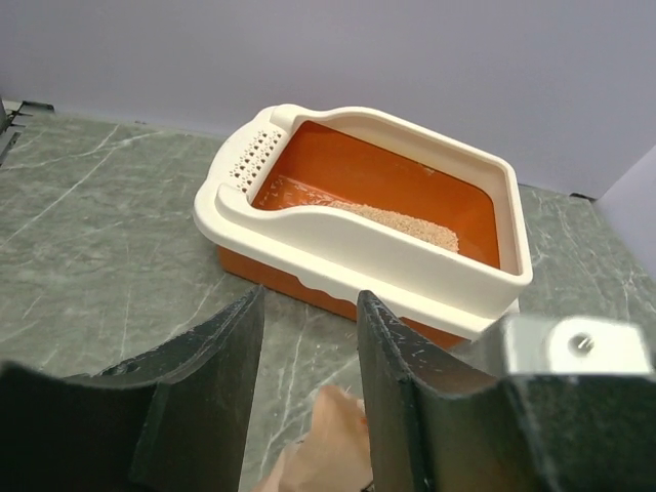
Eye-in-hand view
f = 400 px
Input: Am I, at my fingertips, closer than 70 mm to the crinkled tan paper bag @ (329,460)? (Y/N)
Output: N
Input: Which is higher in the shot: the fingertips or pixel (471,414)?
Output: the fingertips
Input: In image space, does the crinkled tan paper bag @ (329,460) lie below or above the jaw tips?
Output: below
